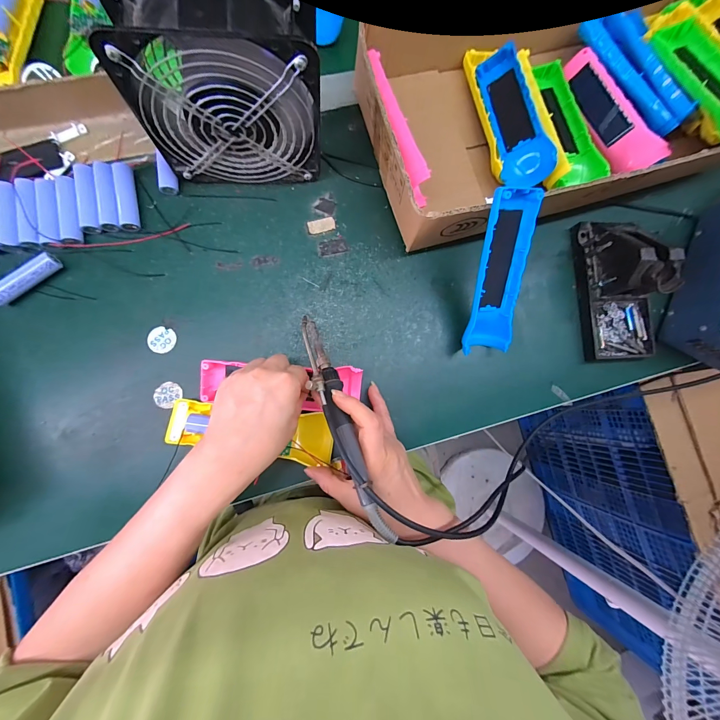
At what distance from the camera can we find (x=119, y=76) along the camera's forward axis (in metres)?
0.233

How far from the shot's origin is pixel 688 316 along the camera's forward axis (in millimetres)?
360

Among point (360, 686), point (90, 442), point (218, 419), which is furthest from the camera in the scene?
point (90, 442)

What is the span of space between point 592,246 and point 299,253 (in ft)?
1.078

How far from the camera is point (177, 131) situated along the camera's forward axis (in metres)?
0.278

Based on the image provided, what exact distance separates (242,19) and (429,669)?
1.325 feet

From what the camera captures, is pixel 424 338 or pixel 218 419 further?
pixel 424 338

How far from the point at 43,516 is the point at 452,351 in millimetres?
438

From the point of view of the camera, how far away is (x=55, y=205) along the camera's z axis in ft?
1.063

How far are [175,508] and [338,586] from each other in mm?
122

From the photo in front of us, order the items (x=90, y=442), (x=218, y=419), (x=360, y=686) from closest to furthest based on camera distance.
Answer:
(x=360, y=686) < (x=218, y=419) < (x=90, y=442)

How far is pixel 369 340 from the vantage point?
355mm

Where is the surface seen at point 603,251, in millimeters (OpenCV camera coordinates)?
(268, -120, 360)

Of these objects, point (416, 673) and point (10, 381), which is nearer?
point (416, 673)

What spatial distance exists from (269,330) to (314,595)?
0.241m

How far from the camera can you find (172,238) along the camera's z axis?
345 mm

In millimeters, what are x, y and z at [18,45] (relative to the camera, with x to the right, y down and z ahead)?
(-350, -322, 335)

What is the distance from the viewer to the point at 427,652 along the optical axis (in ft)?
0.558

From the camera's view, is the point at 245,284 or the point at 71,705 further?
the point at 245,284

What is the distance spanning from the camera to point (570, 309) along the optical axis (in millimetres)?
382

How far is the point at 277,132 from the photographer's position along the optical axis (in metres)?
0.288

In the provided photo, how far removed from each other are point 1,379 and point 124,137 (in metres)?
0.275

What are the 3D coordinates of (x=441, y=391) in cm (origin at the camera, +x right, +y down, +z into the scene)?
(8.9, 3.4, 35.9)
